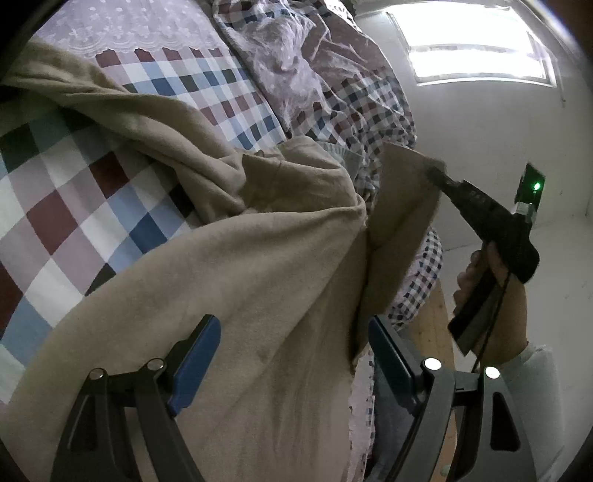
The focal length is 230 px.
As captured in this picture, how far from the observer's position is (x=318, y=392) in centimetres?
26.5

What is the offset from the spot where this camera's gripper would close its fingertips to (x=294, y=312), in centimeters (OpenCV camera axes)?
(0.2, 1.1, 5.9)

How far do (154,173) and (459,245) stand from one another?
1.82 meters

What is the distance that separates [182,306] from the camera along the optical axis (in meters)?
0.12

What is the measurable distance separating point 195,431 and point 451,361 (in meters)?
1.29

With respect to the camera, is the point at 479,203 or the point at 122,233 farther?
the point at 479,203

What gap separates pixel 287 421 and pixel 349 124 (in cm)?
59.6

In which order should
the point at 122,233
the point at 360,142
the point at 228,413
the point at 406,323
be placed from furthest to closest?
the point at 406,323
the point at 360,142
the point at 228,413
the point at 122,233

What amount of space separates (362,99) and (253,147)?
1.408 ft

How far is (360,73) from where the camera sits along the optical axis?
1.515ft

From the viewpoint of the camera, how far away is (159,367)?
6.8 centimetres

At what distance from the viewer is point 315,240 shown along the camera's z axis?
21.2 centimetres

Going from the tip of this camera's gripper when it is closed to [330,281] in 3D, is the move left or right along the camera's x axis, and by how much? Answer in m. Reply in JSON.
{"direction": "right", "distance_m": 0.042}

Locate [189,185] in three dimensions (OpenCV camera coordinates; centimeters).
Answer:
(-7.3, -5.1, 14.6)

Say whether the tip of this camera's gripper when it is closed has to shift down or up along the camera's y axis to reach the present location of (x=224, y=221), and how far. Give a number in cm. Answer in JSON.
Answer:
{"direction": "up", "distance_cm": 6.0}

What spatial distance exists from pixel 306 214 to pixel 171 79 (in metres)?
0.20

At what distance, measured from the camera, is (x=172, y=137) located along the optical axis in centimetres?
11.8

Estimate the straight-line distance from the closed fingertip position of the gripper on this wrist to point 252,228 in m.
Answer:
0.07

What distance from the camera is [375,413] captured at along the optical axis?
661 mm

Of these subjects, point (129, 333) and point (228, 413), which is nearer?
point (129, 333)

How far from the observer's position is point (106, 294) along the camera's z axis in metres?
0.08

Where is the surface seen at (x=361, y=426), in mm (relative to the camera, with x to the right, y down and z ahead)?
(199, 482, 503)

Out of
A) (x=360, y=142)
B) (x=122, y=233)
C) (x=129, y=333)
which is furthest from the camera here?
(x=360, y=142)

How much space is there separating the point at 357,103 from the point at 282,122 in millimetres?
294

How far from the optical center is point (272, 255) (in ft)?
0.61

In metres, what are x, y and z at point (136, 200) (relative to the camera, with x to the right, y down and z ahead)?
(-0.098, -0.036, 0.118)

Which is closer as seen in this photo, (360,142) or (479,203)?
(479,203)
